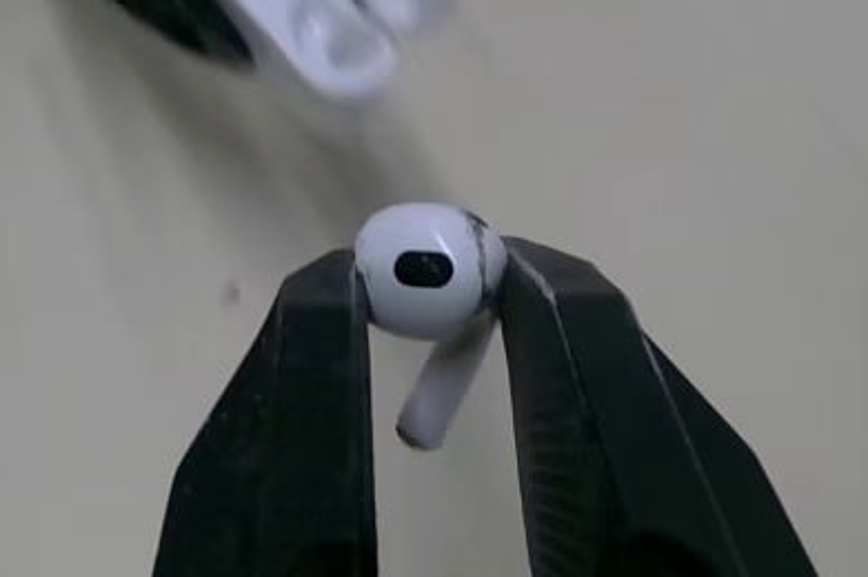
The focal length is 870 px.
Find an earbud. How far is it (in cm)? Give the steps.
Position in the image: (429, 258)
Endpoints: (418, 205), (465, 394)
Span in pixels = √((465 - 418)² + (394 - 205)²) = 195 px
Physical span ≈ 2.4 cm
Distance from the camera = focal length × physical span / span in pixels = 870 × 2.4 / 195 = 10.7 cm
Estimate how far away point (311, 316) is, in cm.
7.9
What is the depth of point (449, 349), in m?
0.103
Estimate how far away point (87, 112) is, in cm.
28.4
